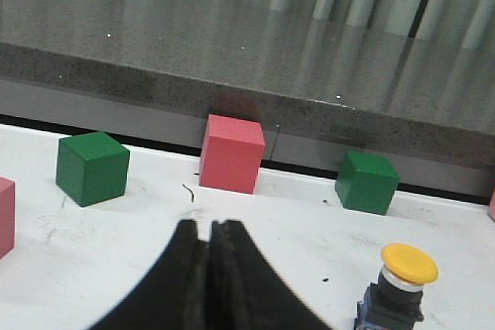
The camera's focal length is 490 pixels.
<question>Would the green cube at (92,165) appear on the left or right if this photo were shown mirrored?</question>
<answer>right</answer>
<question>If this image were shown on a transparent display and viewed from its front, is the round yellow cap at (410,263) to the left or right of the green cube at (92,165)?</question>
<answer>right</answer>
